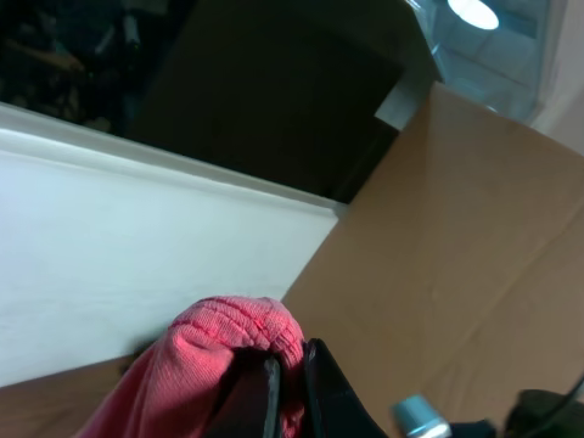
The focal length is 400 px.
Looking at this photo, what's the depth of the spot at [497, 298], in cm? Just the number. 83.5
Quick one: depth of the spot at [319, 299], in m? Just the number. 1.040
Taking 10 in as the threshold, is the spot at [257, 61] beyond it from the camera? Yes
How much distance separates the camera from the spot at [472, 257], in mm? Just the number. 868
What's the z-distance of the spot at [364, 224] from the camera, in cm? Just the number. 100.2
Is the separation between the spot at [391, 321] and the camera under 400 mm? No
